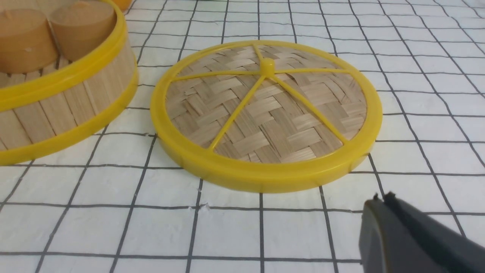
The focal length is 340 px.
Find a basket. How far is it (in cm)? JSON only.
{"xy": [266, 109], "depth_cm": 31.1}
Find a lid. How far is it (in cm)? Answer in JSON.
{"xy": [293, 101], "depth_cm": 31.8}
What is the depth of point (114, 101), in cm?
34.1
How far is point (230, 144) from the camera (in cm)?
28.7
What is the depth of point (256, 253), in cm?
24.0
